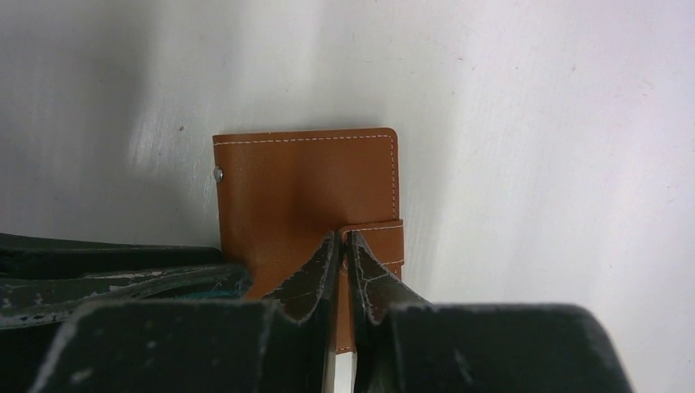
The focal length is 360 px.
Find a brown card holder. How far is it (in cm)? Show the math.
Location: (307, 184)
Edges: (220, 218), (399, 206)
Apparent size = sqrt((399 - 220)^2 + (218 - 206)^2) = 179 px
Actual size ≈ 7.9 cm
Depth = focal length * actual size / apparent size = 360 * 7.9 / 179 = 15.9 cm
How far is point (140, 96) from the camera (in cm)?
14.0
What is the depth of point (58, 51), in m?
0.130
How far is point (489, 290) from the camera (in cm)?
20.5
